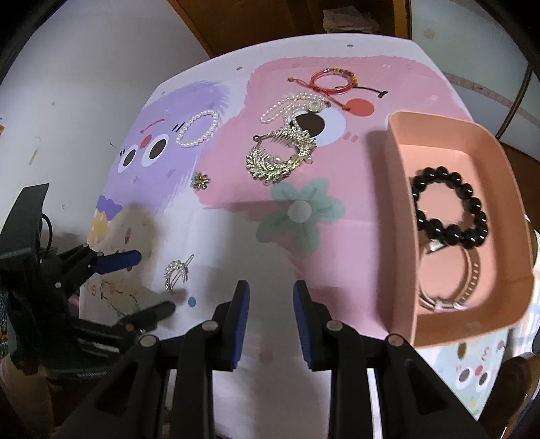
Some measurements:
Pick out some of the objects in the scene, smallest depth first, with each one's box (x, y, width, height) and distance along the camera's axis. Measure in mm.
1. pearl hair clip: [164, 254, 30, 38], 204 mm
2. pearl hair clip: [246, 127, 71, 58], 206 mm
3. pearl necklace: [260, 93, 70, 38], 221 mm

